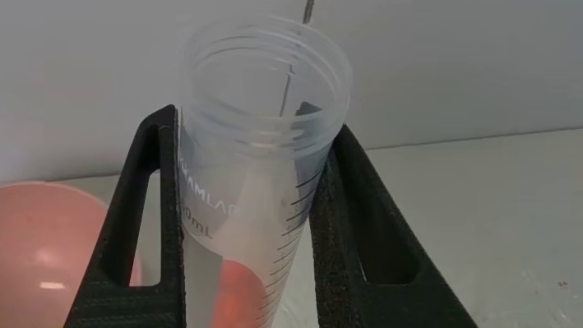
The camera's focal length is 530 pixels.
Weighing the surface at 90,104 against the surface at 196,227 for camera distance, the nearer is the surface at 196,227.
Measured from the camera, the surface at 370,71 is 46.0 cm away.
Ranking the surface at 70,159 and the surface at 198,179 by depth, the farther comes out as the surface at 70,159.
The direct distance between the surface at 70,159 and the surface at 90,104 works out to 6.4 cm.
